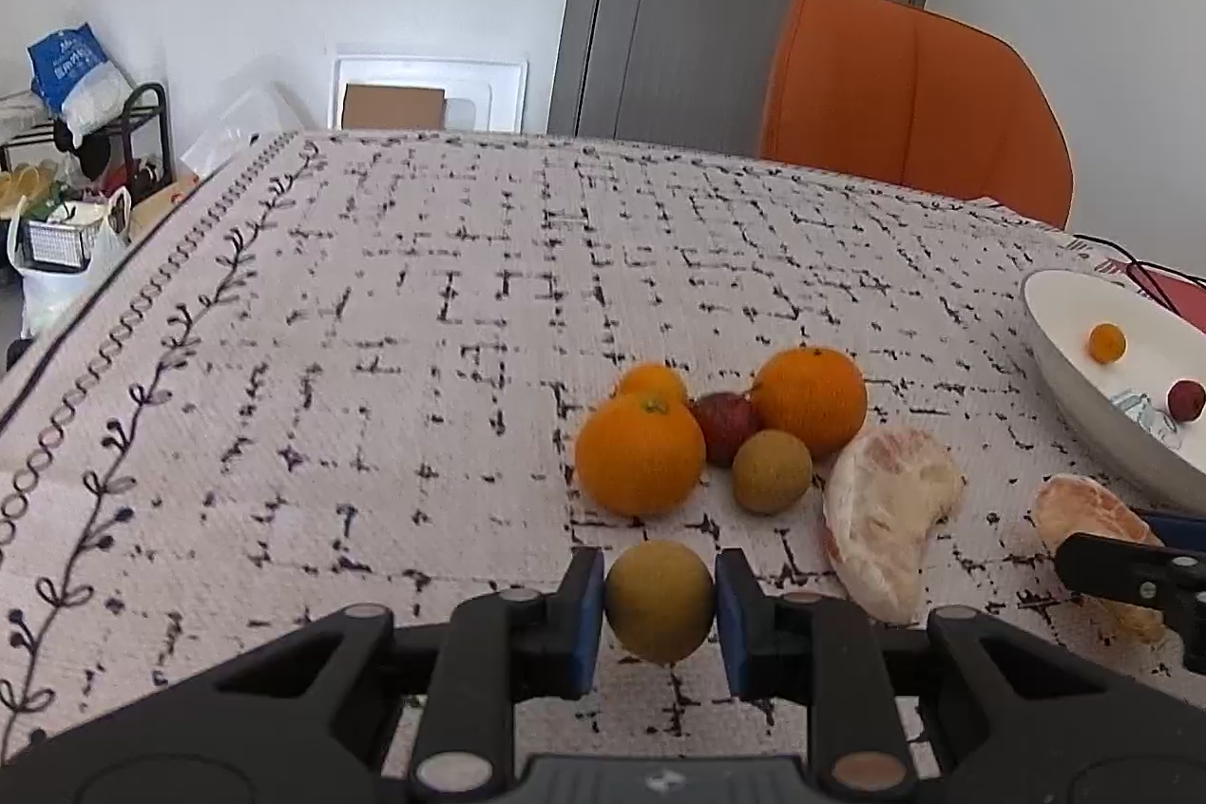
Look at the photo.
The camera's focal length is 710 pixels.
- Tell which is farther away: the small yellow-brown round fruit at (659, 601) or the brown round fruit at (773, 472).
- the brown round fruit
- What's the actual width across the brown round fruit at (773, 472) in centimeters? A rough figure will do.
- 3 cm
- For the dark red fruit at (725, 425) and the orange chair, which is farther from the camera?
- the orange chair
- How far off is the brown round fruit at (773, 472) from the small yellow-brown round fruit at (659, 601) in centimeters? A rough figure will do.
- 10 cm
